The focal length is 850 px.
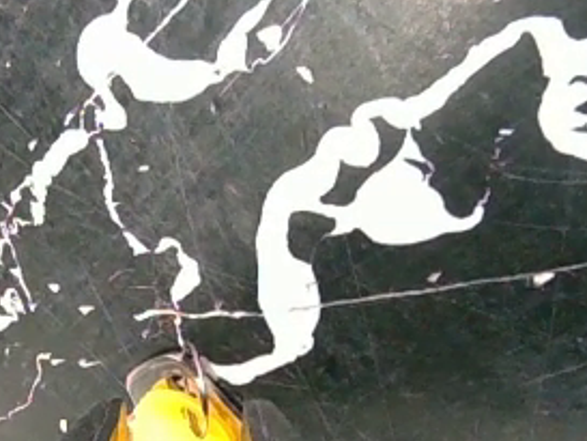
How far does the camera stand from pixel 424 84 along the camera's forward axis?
11.8 cm

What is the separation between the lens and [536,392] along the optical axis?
13.0 centimetres

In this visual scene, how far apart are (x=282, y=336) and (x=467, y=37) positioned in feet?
0.195

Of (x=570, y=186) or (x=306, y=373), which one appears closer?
(x=570, y=186)

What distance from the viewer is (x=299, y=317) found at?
0.470 ft

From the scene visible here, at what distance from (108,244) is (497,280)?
7.1 cm

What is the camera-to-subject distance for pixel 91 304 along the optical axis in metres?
0.165

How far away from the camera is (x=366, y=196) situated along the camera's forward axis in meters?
0.128

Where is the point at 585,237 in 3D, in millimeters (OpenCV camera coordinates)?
(38, 3, 117)

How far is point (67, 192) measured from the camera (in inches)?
6.10

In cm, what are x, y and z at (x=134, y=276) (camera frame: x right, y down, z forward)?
(-3.0, 1.1, 15.7)

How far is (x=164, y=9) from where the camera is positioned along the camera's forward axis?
13.0cm

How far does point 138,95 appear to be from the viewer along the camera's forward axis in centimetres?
13.9

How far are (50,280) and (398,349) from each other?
0.074m

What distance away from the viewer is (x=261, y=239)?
0.140 metres

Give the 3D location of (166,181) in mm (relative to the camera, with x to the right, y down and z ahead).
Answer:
(-22, -6, 144)

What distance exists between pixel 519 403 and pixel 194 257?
0.192ft

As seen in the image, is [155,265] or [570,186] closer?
[570,186]

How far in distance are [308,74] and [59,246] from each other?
6.6 cm

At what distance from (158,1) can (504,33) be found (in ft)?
0.168
